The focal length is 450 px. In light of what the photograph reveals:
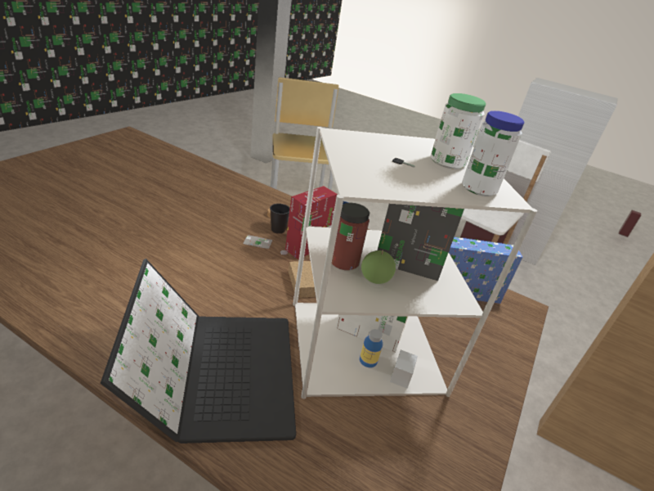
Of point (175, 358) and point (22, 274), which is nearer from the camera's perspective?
point (175, 358)

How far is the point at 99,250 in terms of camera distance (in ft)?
4.382

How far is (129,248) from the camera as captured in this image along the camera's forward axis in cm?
136.2

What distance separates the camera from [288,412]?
96.5 cm

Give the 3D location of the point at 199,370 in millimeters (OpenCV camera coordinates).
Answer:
(-290, 283, 1020)

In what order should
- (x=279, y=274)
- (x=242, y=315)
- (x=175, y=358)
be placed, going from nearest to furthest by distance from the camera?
(x=175, y=358), (x=242, y=315), (x=279, y=274)

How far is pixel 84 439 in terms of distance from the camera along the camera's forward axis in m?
1.691

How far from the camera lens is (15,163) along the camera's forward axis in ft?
5.506

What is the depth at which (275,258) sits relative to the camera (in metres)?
1.428

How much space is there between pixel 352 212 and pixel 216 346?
18.59 inches

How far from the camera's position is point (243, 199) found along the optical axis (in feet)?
5.588

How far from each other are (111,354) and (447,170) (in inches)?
28.13

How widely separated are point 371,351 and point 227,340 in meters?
0.353

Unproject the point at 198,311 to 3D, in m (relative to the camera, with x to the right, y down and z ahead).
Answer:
(-0.340, 0.174, 1.188)

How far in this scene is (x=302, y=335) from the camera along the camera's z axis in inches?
45.77

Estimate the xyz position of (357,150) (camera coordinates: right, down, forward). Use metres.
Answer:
(0.061, -0.189, 0.898)

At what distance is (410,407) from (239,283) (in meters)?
0.583

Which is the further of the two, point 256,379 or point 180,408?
point 256,379

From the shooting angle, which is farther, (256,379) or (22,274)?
(22,274)

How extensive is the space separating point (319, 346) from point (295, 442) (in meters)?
0.265

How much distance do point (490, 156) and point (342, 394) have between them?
2.000 ft

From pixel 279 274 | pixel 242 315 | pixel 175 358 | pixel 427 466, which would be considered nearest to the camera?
pixel 427 466

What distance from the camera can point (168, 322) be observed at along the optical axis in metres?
1.014
